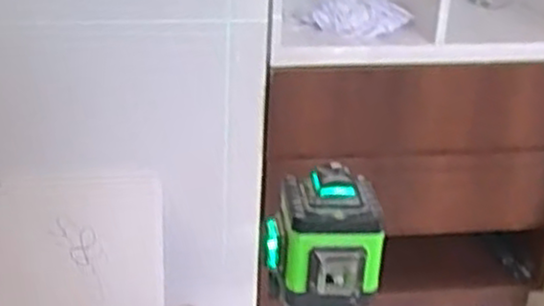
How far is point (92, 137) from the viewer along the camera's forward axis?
1.686m

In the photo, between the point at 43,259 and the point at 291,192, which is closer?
the point at 291,192

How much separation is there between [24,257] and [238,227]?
0.529 metres

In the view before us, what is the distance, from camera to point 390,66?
158.5 cm

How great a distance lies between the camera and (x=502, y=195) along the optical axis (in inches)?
70.09

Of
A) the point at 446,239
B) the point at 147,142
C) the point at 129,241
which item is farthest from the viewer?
the point at 446,239

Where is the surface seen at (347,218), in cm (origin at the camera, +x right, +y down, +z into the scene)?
(6.1, 5.3, 61.0)

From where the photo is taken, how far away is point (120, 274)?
151.8 centimetres

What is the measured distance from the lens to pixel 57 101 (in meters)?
1.607

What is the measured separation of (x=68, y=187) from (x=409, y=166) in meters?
0.762

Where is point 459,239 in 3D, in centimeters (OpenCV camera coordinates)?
(45.9, 21.2, 186.0)

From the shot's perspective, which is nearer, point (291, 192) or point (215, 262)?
point (291, 192)

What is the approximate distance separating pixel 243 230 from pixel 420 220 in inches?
16.87

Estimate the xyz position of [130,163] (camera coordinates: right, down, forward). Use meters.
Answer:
(-0.334, 0.024, 1.729)

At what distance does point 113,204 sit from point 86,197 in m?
0.057

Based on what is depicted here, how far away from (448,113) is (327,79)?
0.944 feet

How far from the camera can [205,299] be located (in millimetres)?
1921

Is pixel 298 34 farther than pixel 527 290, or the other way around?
pixel 527 290

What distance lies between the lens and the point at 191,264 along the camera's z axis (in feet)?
6.197

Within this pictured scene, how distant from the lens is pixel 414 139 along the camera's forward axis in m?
1.677

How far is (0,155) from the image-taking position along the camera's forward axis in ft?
5.669

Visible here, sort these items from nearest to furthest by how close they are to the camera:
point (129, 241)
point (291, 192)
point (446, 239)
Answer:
point (291, 192)
point (129, 241)
point (446, 239)

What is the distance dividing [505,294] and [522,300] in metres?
0.056
